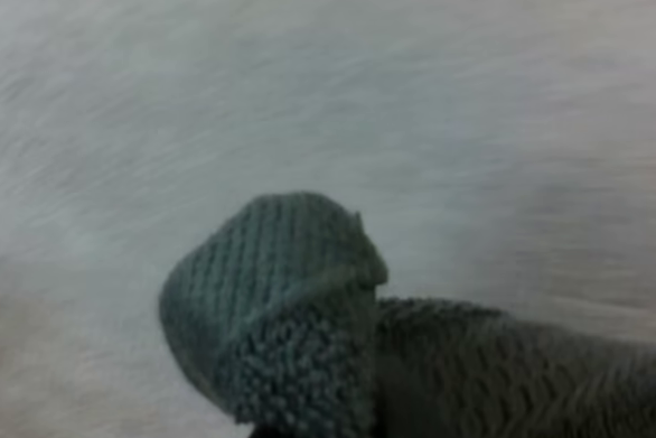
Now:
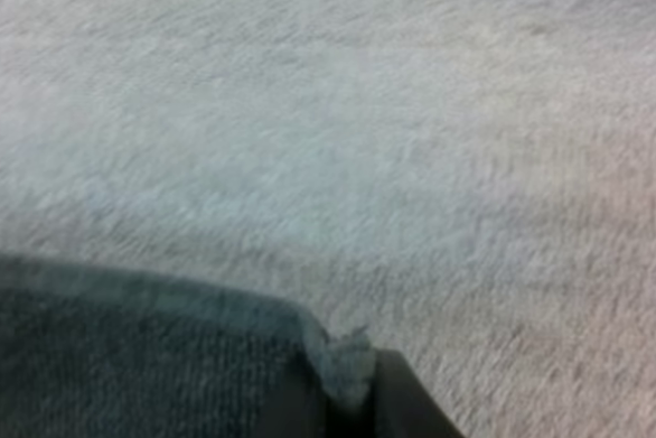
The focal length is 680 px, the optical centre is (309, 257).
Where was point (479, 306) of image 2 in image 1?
out of view
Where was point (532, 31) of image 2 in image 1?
out of view
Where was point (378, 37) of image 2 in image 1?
out of view
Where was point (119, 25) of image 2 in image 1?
out of view
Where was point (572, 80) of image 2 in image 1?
out of view
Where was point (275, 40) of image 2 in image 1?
out of view
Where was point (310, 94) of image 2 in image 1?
out of view
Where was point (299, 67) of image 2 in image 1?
out of view
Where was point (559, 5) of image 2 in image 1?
out of view
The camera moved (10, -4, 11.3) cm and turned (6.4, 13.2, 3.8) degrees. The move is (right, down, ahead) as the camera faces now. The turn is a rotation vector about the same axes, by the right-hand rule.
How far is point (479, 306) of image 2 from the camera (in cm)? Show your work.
Match in image 1: out of view, so can't triangulate
Depth by eye ~ 19.2 cm
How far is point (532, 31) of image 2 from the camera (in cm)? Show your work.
Match in image 1: out of view, so can't triangulate
Depth by eye ~ 21.4 cm
